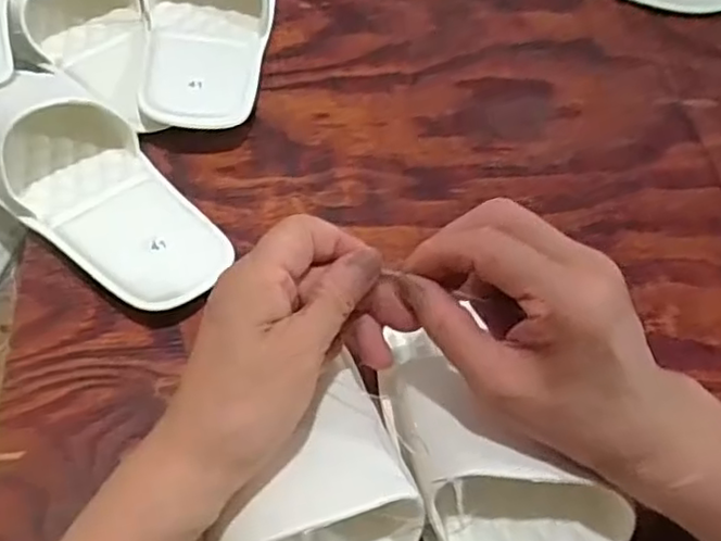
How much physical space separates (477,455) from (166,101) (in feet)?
0.94

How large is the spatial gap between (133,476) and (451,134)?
12.49 inches

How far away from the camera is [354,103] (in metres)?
0.49

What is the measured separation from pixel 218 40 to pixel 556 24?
26.0 cm

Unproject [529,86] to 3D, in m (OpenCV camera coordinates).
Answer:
(0.119, -0.133, 0.523)

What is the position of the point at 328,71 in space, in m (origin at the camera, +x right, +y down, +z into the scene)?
(-0.024, -0.146, 0.513)

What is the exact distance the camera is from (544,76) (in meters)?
0.53

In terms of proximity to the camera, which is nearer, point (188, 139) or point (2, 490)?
point (2, 490)

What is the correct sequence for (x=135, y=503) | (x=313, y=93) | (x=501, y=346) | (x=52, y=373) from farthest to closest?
1. (x=313, y=93)
2. (x=52, y=373)
3. (x=501, y=346)
4. (x=135, y=503)

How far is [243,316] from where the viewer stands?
27.4 cm

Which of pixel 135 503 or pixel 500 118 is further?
pixel 500 118

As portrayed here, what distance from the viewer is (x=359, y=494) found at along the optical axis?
0.30 metres

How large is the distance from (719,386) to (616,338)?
0.17 metres

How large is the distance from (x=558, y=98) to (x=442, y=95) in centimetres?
8.4

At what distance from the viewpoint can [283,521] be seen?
300mm

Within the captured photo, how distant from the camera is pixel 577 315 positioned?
0.883 ft

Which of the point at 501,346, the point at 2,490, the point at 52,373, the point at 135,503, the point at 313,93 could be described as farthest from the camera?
the point at 313,93

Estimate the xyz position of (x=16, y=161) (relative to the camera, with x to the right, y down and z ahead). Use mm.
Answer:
(-217, -69, 419)

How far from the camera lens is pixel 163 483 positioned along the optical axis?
26.2 cm

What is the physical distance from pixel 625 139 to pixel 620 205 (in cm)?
6.1

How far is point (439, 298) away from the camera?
30.2 centimetres

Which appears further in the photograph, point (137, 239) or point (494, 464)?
point (137, 239)

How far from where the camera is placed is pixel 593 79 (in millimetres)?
536
